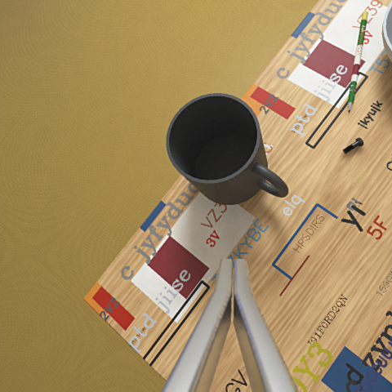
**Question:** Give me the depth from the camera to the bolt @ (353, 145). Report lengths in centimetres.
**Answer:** It's 35.7 centimetres away.

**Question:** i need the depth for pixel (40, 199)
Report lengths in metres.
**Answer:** 1.381 metres, roughly.

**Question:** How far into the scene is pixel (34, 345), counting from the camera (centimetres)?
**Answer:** I'd say 124.1 centimetres.

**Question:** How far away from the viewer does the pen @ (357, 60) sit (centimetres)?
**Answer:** About 37.9 centimetres.

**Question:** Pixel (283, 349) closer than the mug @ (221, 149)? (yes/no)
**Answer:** Yes.

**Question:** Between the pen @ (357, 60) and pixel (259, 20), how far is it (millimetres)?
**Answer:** 1069 millimetres or so.

